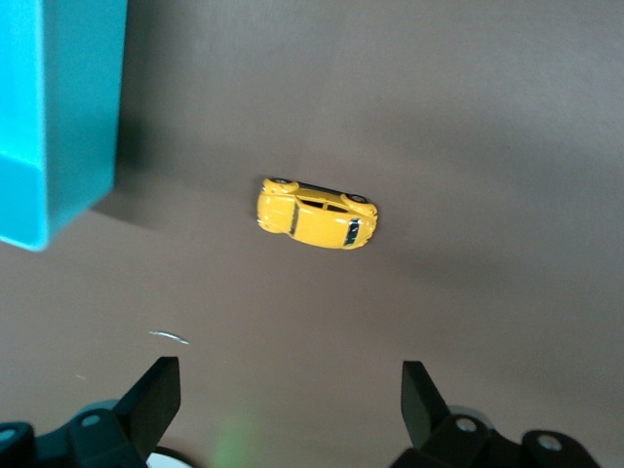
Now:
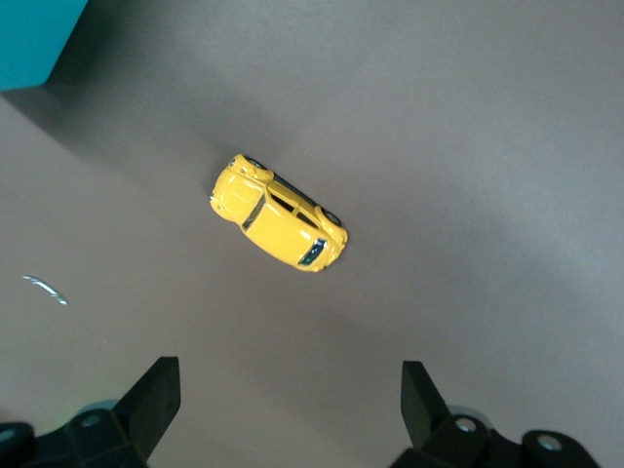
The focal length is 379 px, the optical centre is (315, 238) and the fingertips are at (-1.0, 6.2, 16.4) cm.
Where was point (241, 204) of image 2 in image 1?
[282, 216]
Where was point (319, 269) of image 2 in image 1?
[364, 243]
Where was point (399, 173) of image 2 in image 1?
[395, 140]
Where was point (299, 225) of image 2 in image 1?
[331, 215]
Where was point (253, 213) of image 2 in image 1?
[294, 219]
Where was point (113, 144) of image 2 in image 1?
[173, 210]
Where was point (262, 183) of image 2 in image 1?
[291, 194]
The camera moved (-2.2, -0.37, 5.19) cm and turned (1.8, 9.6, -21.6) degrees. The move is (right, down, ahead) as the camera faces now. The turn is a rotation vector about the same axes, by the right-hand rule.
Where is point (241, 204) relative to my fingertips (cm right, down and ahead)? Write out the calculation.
Same point in image 1: (282, 216)
Lens distortion: small
With the camera's turn undone = (282, 216) rotated by (-1.8, -9.6, 21.6) degrees = (227, 204)
Disparity in x = 227 - 241 = -14 px
Pixels from centre = 227 - 315 = -88 px
Depth = (focal length * move right - pixels from centre * move ahead) / disparity = (379 * (-2.2) - (-88) * 5.19) / (-14) = (-833.8 - (-456.72)) / (-14) = -377.08 / (-14) = 26.9 cm
Right of the camera = (x - centre x) * depth / focal length = (241 - 315) * 26.9 / 379 = -5.3 cm
Down from the camera = (y - centre y) * depth / focal length = (204 - 238) * 26.9 / 379 = -2.4 cm
From the fingertips = (right, down, depth) - fingertips = (-5.3, -2.4, 26.9) - (-1.0, 6.2, 16.4) = (-4.3, -8.6, 10.5) cm
If I closed now, would that point be between the fingertips? no
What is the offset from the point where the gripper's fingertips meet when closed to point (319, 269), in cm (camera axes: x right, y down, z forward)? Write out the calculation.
Same point in image 1: (364, 243)
Lens distortion: small
With the camera's turn undone = (364, 243) rotated by (-1.8, -9.6, 21.6) degrees = (294, 260)
Disparity in x = 294 - 319 = -25 px
Pixels from centre = 294 - 315 = -21 px
Depth = (focal length * move right - pixels from centre * move ahead) / disparity = (379 * (-2.2) - (-21) * 5.19) / (-25) = (-833.8 - (-108.99)) / (-25) = -724.81 / (-25) = 29.0 cm
Right of the camera = (x - centre x) * depth / focal length = (319 - 315) * 29.0 / 379 = 0.3 cm
Down from the camera = (y - centre y) * depth / focal length = (269 - 238) * 29.0 / 379 = 2.4 cm
From the fingertips = (right, down, depth) - fingertips = (0.3, 2.4, 29.0) - (-1.0, 6.2, 16.4) = (1.3, -3.8, 12.6) cm
If I closed now, would that point be between the fingertips? no
